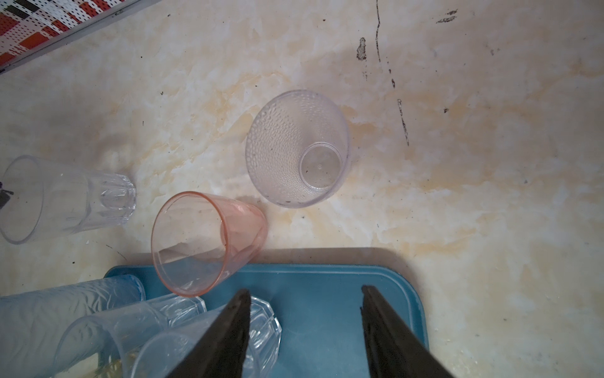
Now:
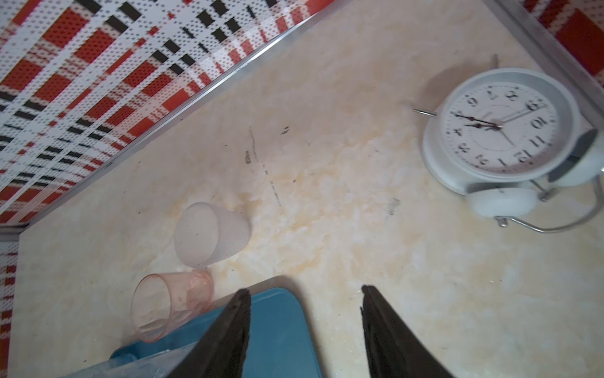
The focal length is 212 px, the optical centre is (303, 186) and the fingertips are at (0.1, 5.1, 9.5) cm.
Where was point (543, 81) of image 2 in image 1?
out of view
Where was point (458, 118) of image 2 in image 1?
out of view
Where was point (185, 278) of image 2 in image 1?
[238, 211]
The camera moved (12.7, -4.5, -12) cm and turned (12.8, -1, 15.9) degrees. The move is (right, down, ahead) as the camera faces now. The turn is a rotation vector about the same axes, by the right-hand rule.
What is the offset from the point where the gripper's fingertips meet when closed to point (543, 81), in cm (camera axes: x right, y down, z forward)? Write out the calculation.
In image 1: out of view, so can't triangulate
Estimated depth ≈ 18.8 cm
Right of the camera ≈ 21.4 cm
Down from the camera ≈ -8.7 cm
Offset = (right, down, depth) − fingertips = (21.4, -8.7, 18.8) − (0.1, 5.1, 9.5) = (21.3, -13.8, 9.3) cm
Between the fingers? no
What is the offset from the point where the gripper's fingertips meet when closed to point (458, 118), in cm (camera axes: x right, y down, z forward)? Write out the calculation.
In image 1: out of view, so can't triangulate
Estimated depth ≈ 21.0 cm
Right of the camera ≈ 15.4 cm
Down from the camera ≈ -6.3 cm
Offset = (right, down, depth) − fingertips = (15.4, -6.3, 21.0) − (0.1, 5.1, 9.5) = (15.3, -11.4, 11.5) cm
Between the fingers? no
